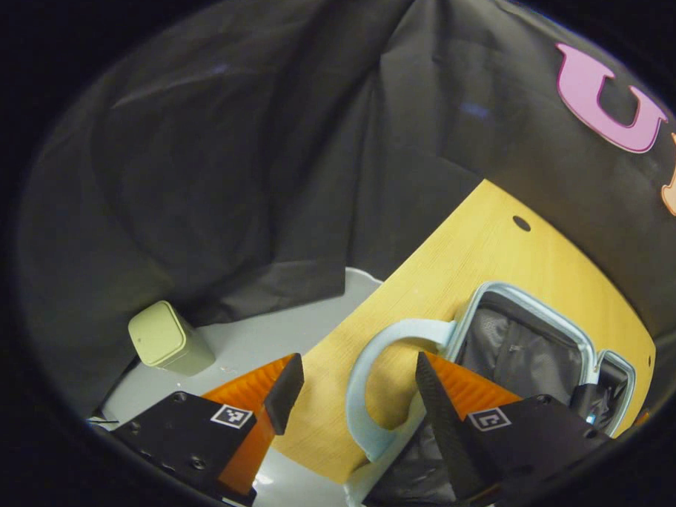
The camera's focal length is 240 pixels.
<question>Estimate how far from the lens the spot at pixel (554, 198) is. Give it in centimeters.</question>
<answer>Roughly 40.0 cm from the viewpoint.</answer>
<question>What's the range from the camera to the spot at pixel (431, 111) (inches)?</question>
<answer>It's about 19.2 in away.</answer>
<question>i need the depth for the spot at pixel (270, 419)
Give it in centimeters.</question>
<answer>It's 7.5 cm away.</answer>
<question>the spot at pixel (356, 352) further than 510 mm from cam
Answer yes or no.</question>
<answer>No.</answer>
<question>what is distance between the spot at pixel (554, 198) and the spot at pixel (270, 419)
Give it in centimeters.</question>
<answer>They're about 70.6 cm apart.</answer>
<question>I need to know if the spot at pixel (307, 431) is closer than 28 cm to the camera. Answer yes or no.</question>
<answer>Yes.</answer>
